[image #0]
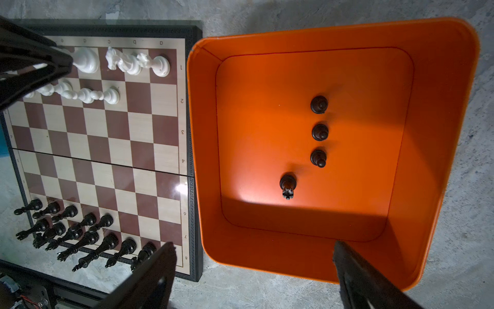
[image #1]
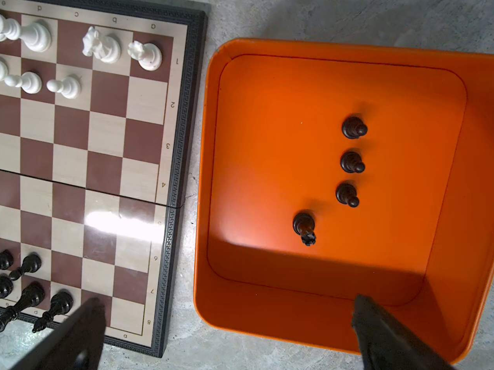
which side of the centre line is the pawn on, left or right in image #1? Left
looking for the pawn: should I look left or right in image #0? Left
